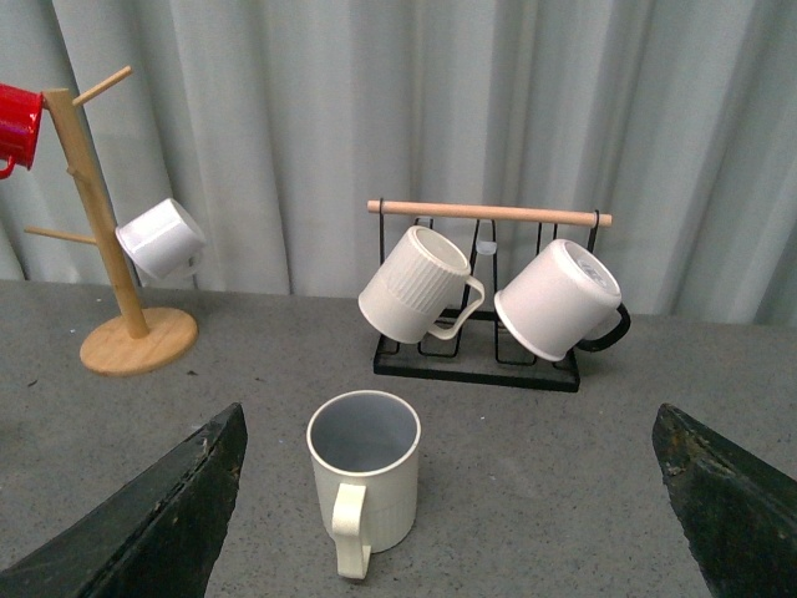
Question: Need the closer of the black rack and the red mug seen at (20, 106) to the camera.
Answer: red mug

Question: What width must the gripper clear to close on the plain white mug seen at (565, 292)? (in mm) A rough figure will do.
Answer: 110

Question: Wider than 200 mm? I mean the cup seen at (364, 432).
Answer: no

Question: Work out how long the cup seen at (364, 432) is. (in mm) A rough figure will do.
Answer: 121

